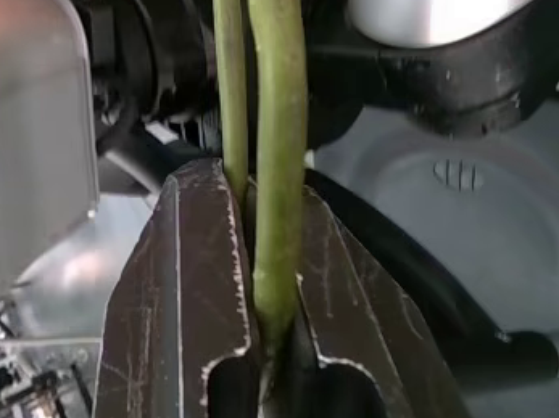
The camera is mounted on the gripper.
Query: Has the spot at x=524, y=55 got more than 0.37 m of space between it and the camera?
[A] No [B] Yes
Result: A
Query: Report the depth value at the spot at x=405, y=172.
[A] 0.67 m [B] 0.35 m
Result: A
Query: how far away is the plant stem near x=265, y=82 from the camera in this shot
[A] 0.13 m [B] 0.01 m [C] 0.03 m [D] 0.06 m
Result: D
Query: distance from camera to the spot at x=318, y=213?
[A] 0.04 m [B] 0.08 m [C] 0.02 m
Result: B
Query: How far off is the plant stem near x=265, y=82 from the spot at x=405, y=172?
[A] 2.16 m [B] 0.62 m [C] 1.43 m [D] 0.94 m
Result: B
